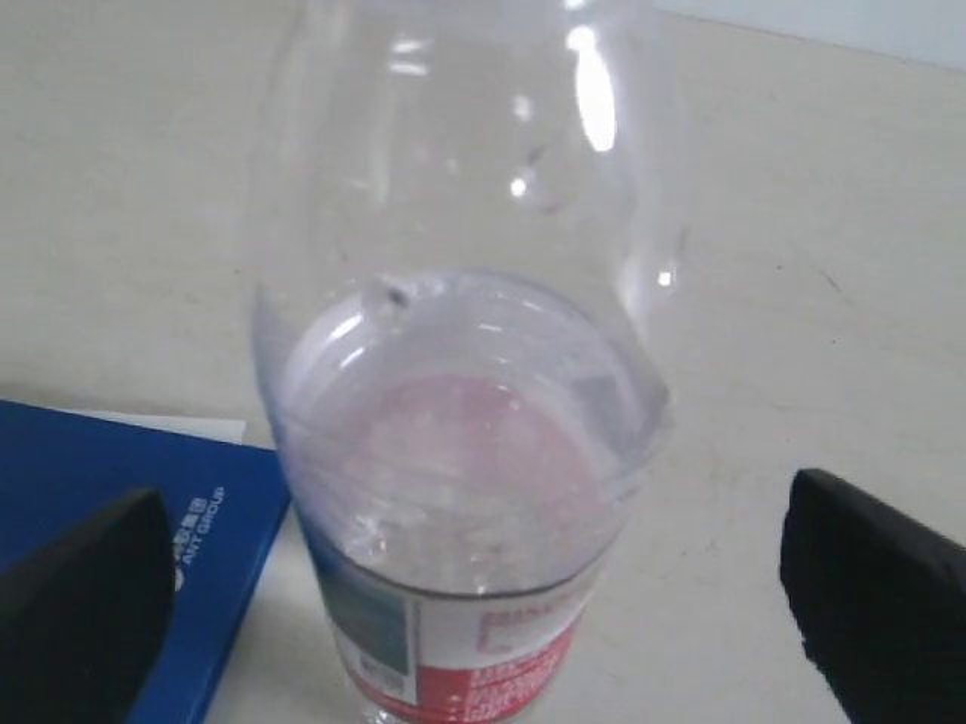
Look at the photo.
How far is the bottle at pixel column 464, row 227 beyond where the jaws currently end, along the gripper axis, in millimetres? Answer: 242 millimetres
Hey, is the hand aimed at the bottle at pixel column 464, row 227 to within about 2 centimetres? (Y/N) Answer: Y
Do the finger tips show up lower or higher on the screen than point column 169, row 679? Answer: higher
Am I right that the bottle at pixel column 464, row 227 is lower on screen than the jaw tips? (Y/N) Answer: N
